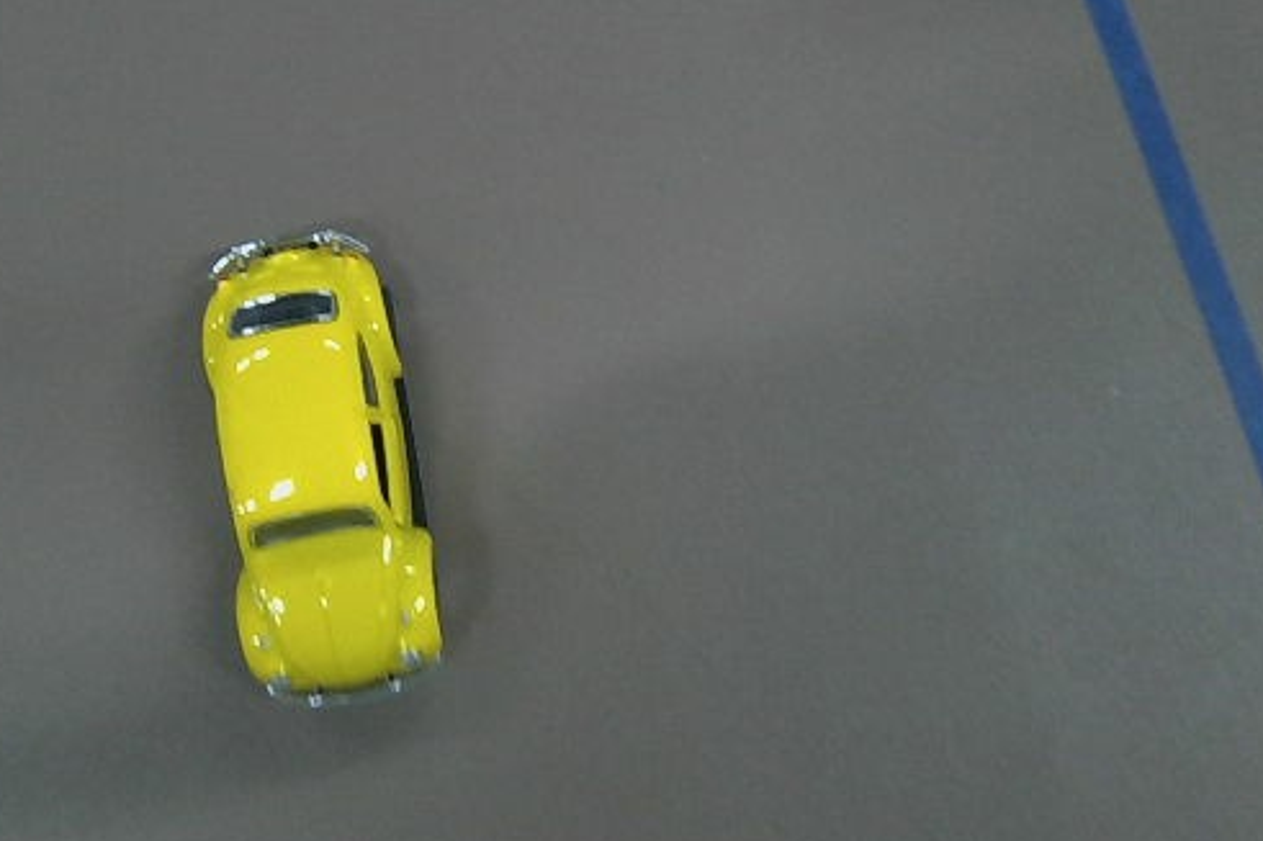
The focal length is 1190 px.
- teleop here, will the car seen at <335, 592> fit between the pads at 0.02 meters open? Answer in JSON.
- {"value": false}
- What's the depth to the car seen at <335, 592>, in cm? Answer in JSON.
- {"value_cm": 28.2}
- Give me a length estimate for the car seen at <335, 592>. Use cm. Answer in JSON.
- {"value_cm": 11.8}
